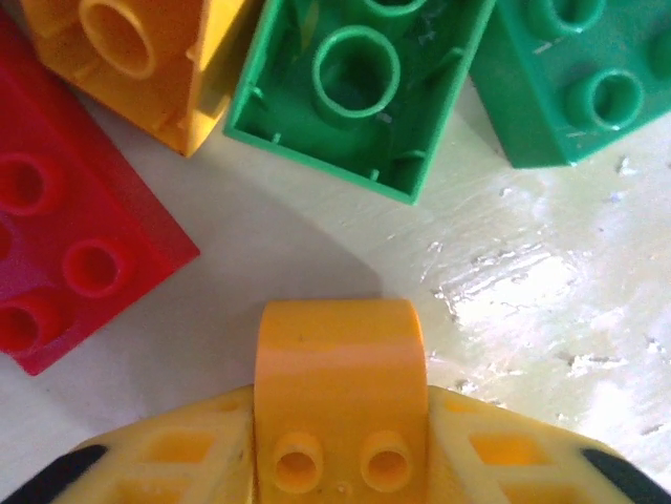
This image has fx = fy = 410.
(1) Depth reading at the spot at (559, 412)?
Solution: 9.9 cm, roughly.
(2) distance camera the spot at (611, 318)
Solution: I'd estimate 9.6 cm.
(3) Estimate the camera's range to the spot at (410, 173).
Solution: The camera is 6.7 cm from the spot at (410, 173).
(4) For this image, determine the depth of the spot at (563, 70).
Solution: Maybe 6.6 cm.
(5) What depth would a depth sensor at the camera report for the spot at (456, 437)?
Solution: 6.7 cm from the camera.
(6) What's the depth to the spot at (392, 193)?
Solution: About 6.4 cm.
